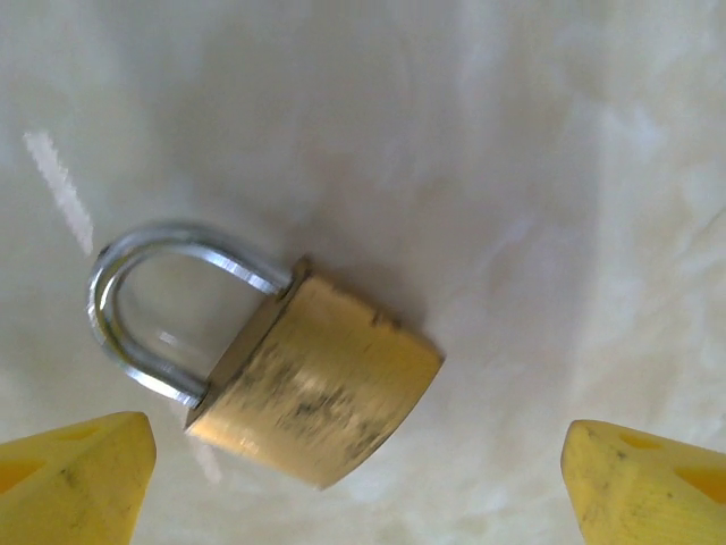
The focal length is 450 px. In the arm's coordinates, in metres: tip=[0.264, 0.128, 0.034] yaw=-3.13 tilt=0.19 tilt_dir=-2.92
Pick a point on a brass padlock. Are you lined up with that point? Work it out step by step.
Brass padlock: pixel (318, 392)
Where the gripper would land: (355, 424)
Error right in the picture ≈ -0.008 m
Error up in the picture ≈ 0.008 m
Picture right, in the arm's axes = (cos(yaw), sin(yaw)) = (cos(-3.13), sin(-3.13)) = (-1.000, -0.012)
Picture up, in the arm's axes = (-sin(yaw), cos(yaw)) = (0.012, -1.000)
Move = error right · picture right + error up · picture up = -0.008 · (-1.000, -0.012) + 0.008 · (0.012, -1.000) = (0.008, -0.008) m
New position = tip + move = (0.264, 0.128) + (0.008, -0.008) = (0.272, 0.120) m
Distance to move = √(0.008² + (-0.008)²) = 0.011 m
Lined up (within 0.02 m)? 0.011 < 0.02, so yes
